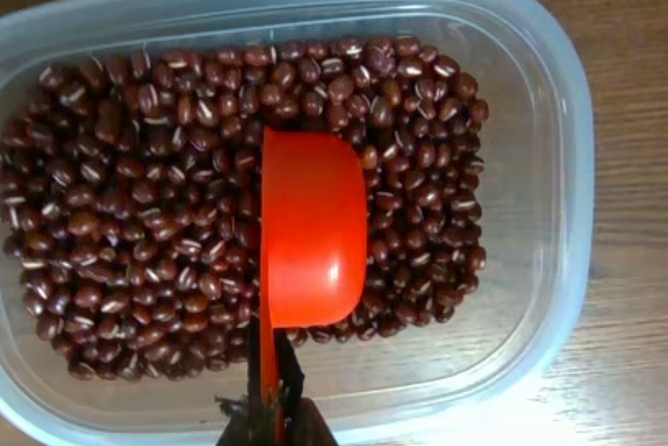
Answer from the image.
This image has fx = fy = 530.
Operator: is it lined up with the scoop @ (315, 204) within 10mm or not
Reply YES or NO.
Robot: NO.
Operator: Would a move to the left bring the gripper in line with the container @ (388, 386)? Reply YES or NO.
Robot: NO.
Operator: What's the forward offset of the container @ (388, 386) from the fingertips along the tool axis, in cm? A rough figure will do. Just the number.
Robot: 10
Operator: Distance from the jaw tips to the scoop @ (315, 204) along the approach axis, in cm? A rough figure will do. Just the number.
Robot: 5
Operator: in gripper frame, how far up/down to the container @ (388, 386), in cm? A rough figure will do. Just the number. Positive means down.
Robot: 8
